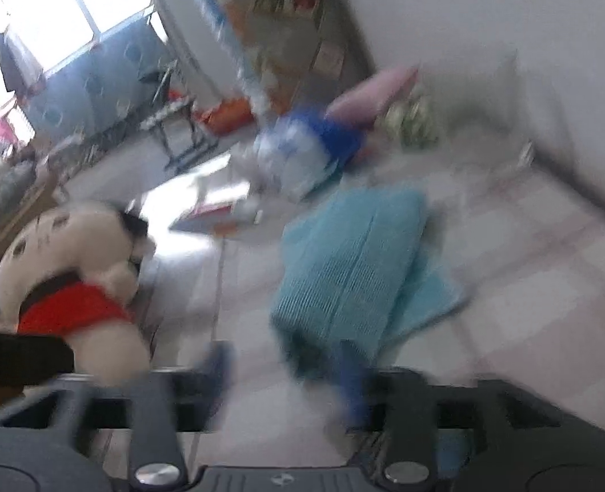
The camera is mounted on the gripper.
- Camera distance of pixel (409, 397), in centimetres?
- 8.2 cm
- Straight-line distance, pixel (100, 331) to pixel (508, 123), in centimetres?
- 30.3 cm
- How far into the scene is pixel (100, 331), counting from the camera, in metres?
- 0.250 m
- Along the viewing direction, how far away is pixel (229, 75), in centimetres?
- 244.1 cm
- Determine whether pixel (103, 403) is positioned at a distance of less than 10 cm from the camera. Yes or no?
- Yes
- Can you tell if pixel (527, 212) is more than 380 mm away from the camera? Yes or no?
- No
